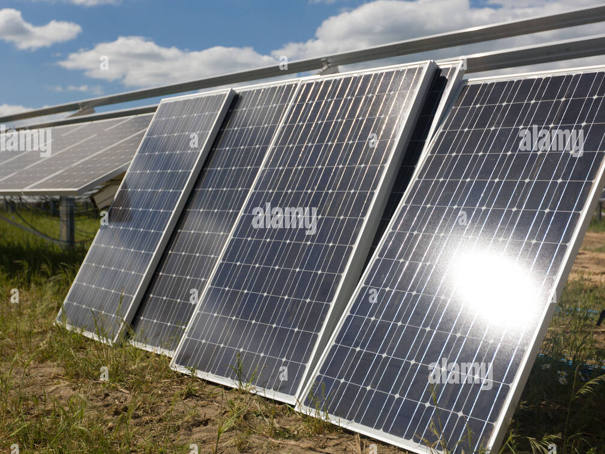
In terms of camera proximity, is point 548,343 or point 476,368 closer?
point 476,368

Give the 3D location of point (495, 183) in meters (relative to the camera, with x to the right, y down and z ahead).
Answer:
(1.60, -0.36, 5.31)

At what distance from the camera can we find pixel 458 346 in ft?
15.2

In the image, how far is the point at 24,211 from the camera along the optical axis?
1024 inches

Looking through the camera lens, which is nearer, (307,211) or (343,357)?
(343,357)

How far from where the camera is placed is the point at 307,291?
19.4ft

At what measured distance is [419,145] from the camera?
6.20 meters

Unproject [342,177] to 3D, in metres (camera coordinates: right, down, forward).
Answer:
(0.40, -0.49, 6.39)

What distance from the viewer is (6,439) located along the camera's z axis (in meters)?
4.88

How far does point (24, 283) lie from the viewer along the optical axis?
10.7m

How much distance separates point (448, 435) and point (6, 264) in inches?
437

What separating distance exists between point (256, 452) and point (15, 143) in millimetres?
12887

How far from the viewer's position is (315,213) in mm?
6373

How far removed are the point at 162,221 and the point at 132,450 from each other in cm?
382

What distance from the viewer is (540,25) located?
7.71 meters

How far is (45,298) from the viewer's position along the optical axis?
357 inches

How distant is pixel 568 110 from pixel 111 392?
16.0 feet

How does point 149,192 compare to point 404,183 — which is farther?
point 149,192

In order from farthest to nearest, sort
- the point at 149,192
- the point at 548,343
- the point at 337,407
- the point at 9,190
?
the point at 9,190, the point at 149,192, the point at 548,343, the point at 337,407

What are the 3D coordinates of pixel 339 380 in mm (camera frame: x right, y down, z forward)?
(299, 1244, 5080)

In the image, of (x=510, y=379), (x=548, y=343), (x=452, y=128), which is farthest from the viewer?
(x=548, y=343)

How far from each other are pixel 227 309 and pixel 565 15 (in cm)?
508

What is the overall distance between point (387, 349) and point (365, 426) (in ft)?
2.04
